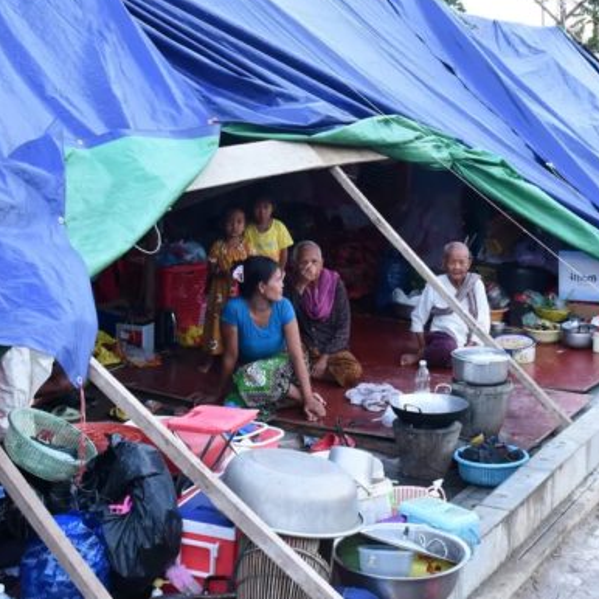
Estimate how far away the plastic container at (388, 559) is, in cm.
394.9
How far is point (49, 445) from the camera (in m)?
3.900
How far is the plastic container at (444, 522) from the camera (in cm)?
432.4
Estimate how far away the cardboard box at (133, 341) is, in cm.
739.5
